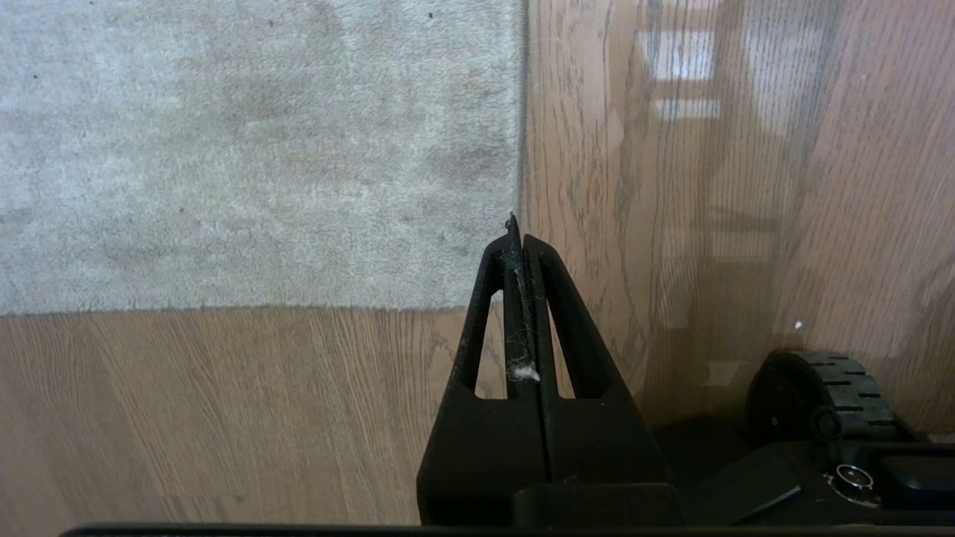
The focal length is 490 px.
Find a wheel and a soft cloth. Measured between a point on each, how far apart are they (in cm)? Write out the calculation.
Wheel: at (807, 385), depth ≈ 46.6 cm
Soft cloth: at (260, 148), depth ≈ 45.3 cm
Gap in the image plane ≈ 57.0 cm
Depth gap = 46.6 - 45.3 = 1.3 cm
Total distance = √(gap in the image plane² + depth gap²) = √(57.0² + 1.3²) = 57.0 cm
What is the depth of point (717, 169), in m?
0.464
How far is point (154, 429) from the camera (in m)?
0.601
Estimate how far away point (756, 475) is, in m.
0.359
